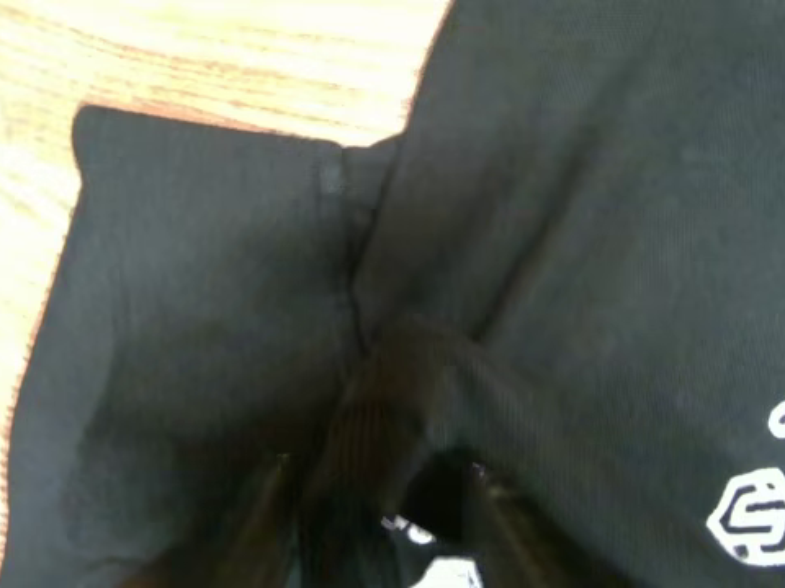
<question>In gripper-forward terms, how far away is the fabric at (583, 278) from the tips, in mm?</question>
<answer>51</answer>
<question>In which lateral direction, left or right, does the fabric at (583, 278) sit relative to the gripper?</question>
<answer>right</answer>
